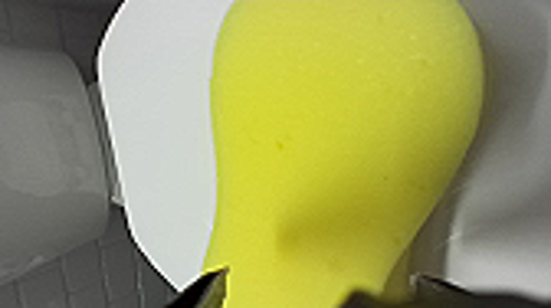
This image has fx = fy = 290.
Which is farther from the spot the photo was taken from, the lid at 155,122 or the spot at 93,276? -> the spot at 93,276
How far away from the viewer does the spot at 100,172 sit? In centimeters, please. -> 47.7 cm
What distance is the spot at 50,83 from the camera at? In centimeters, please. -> 42.7 cm
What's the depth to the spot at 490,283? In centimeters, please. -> 13.7 cm
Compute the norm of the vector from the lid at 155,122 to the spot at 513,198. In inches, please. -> 11.6 in
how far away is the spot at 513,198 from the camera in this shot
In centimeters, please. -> 12.7 cm
